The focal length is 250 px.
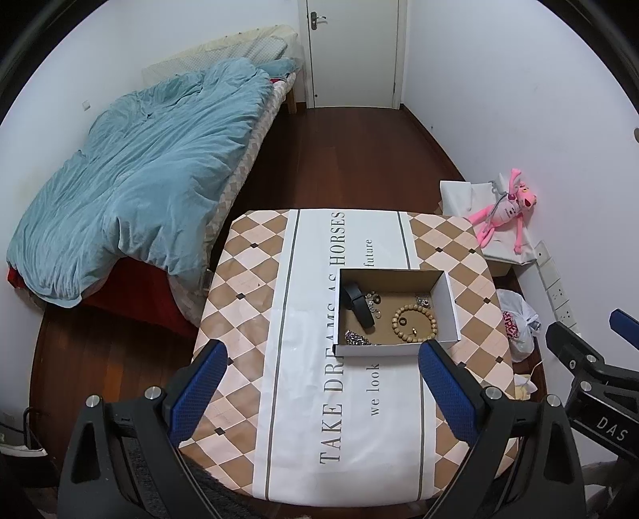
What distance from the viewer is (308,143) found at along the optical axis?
1.612m

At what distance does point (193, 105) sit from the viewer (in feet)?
2.943

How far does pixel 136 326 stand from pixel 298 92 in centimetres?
231.7

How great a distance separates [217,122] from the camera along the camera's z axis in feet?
2.107

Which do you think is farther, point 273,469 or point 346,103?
point 346,103

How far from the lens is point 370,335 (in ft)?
1.252

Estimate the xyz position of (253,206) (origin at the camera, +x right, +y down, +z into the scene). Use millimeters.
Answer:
(-355, -344, 1235)

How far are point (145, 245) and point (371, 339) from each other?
0.455 metres

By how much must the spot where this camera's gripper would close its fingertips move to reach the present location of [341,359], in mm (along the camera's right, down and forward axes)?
(32, 103, 233)

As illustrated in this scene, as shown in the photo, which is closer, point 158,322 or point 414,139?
point 158,322

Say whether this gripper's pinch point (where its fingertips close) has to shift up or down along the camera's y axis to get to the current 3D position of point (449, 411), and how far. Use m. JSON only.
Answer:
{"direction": "down", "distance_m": 0.021}

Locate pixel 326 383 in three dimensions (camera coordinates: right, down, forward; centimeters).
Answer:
(0.9, 16.9, 34.3)

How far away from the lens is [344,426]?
0.305 metres

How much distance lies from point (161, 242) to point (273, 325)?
273mm

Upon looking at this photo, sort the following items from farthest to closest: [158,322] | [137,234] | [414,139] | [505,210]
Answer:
1. [414,139]
2. [505,210]
3. [158,322]
4. [137,234]

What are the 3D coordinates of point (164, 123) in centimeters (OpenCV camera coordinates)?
(-72.3, -68.3, 81.1)

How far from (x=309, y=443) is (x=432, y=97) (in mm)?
2036

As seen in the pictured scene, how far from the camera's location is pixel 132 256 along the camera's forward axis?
0.395m

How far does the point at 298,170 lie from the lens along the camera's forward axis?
1401mm

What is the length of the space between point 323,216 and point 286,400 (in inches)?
15.02

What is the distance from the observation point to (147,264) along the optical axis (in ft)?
1.464

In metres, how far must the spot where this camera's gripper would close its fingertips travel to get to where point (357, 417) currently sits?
0.260

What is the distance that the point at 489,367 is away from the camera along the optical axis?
32.9cm

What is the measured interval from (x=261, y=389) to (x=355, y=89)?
250.8cm

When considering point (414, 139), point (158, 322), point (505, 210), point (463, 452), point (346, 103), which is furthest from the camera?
point (346, 103)

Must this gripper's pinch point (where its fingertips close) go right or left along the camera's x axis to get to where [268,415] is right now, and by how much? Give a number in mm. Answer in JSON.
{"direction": "left", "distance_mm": 78}

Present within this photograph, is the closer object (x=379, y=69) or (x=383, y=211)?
(x=383, y=211)
